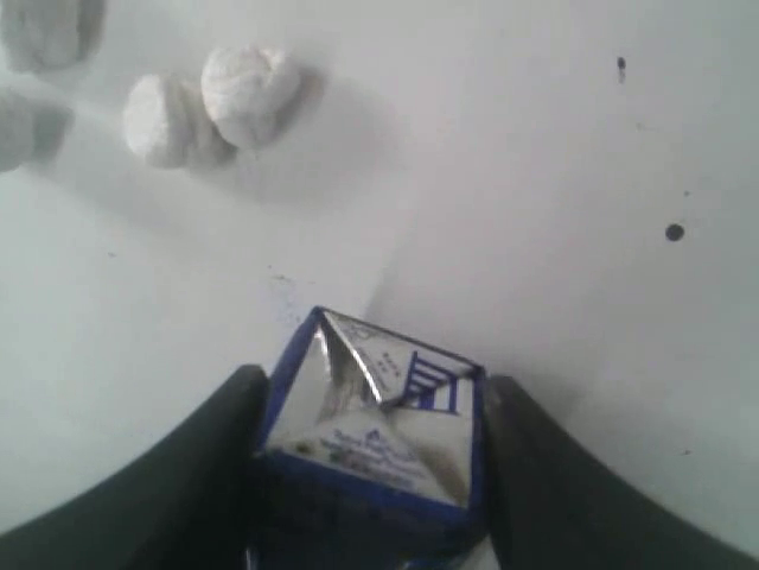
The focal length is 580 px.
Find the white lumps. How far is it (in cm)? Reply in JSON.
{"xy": [214, 101], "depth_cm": 12.9}
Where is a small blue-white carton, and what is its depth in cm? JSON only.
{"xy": [377, 442], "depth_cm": 9.7}
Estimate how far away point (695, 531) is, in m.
0.07
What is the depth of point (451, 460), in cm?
10.0
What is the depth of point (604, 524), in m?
0.07
